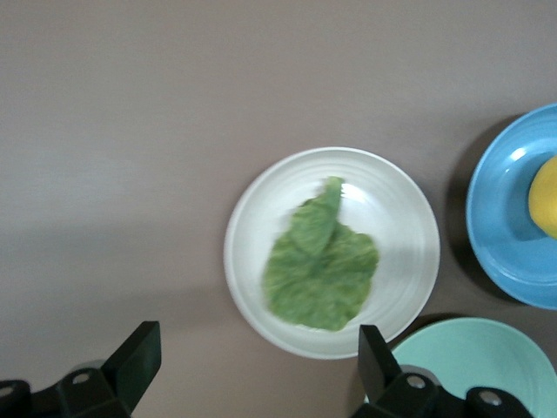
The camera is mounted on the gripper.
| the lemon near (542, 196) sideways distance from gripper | Right by 9.9 inches |
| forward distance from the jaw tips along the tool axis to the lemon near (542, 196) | 5.9 inches |
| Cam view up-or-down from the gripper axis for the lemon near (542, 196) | Up |
